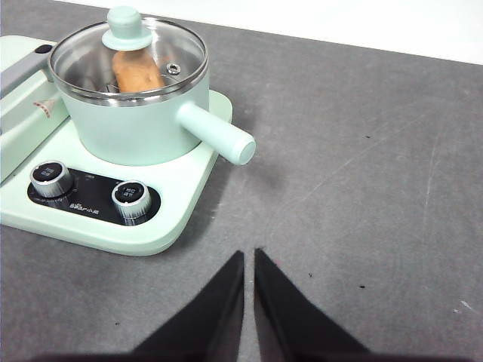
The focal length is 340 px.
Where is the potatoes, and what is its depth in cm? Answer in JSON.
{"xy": [136, 73], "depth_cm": 34.9}
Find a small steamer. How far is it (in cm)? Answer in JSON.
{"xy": [136, 113], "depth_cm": 32.1}
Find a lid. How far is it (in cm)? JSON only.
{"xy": [129, 47], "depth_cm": 33.1}
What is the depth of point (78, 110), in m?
0.333
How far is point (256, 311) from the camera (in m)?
0.112
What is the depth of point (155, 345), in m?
0.069
